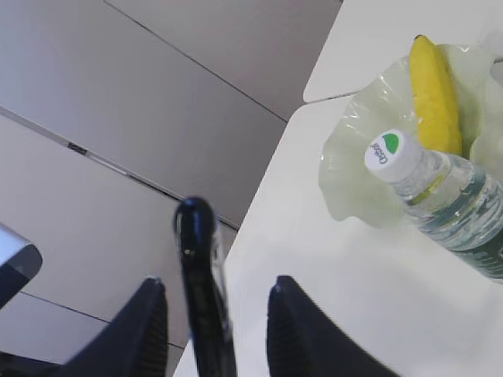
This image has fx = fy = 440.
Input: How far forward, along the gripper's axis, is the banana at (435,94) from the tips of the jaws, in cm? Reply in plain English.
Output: Along the gripper's pointing direction, the banana at (435,94) lies ahead of the fingertips by 35.9 cm.
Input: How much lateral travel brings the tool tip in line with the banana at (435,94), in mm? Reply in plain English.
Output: The side offset from the fingertips to the banana at (435,94) works out to 238 mm to the right.
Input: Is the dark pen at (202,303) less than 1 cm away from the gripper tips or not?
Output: no
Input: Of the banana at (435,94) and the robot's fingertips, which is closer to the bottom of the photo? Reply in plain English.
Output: The robot's fingertips are nearer the bottom of the photo than the banana at (435,94).
